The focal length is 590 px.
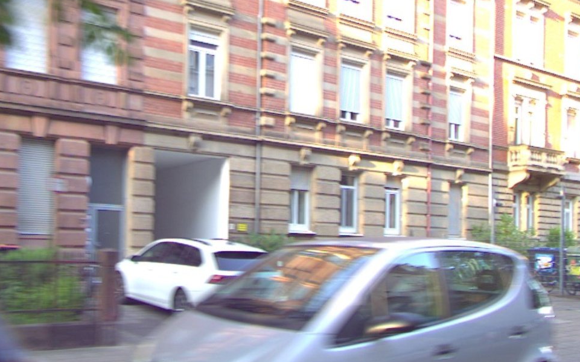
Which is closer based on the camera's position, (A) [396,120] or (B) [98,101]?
(B) [98,101]

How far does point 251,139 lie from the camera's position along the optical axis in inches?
724

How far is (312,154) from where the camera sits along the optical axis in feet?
64.8

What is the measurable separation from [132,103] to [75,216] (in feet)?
11.2

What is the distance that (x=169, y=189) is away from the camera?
68.1 feet

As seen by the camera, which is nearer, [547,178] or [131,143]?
[131,143]

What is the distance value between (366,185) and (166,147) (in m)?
7.74

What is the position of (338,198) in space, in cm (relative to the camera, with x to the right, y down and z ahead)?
(159, 60, 2089)

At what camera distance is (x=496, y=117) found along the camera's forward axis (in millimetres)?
26713

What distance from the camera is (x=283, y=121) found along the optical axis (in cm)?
1909

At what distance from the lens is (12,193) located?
44.7 ft

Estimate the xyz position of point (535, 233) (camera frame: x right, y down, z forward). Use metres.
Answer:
(10.61, 2.31, 28.02)

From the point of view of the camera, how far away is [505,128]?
26931mm

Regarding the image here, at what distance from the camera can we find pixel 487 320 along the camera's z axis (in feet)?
15.5

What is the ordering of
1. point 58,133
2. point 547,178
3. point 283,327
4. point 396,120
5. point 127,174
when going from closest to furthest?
1. point 283,327
2. point 58,133
3. point 127,174
4. point 396,120
5. point 547,178

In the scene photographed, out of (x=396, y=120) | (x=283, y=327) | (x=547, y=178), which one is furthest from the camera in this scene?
(x=547, y=178)

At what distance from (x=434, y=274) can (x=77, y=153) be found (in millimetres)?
12228

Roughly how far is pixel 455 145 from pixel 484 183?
2230mm

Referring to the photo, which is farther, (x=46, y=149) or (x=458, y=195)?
(x=458, y=195)

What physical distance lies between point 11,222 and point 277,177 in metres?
8.23

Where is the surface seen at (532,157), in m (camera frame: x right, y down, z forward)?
(9.92, -0.86, 26.87)

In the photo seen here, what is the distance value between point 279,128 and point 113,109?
18.0 ft

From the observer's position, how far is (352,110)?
857 inches
